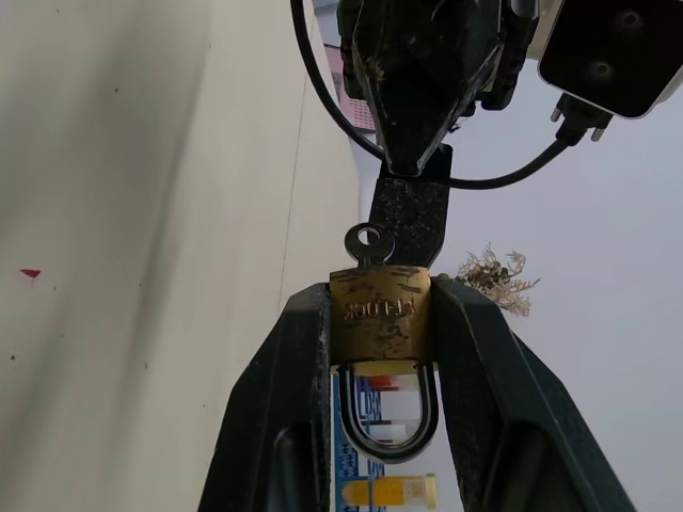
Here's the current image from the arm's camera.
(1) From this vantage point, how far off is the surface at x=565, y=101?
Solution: 16.6 cm
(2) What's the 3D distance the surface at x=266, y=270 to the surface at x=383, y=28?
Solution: 26.5 cm
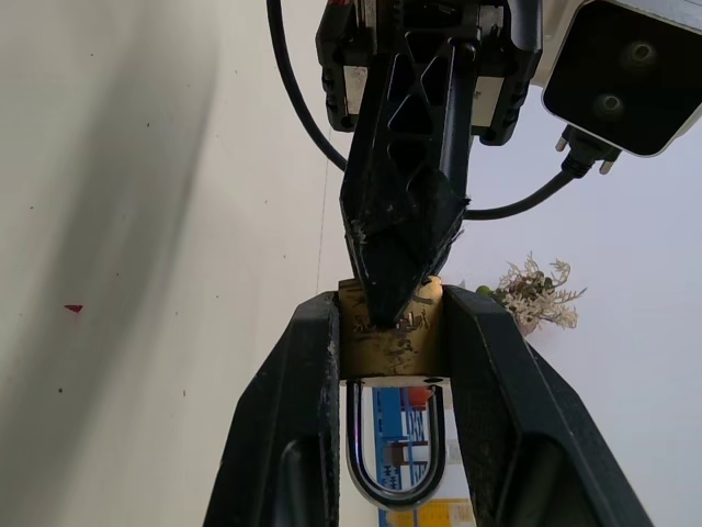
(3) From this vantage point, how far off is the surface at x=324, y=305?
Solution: 9.1 cm
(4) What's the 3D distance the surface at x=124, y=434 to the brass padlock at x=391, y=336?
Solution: 11.6 cm
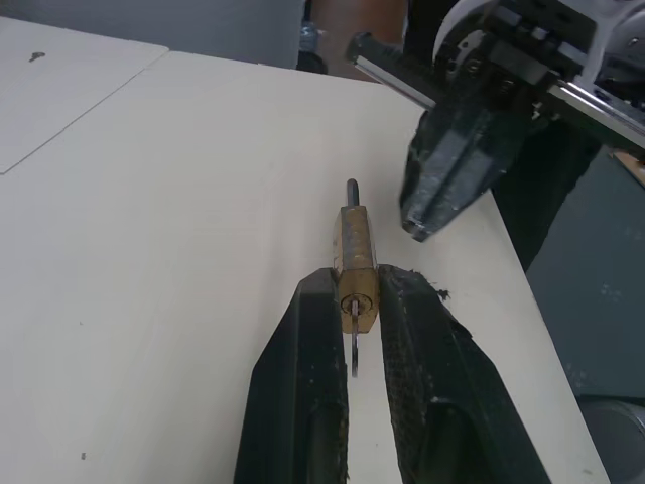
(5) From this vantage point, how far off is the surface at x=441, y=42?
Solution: 16.3 cm
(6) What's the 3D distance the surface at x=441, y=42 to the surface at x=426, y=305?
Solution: 13.1 cm
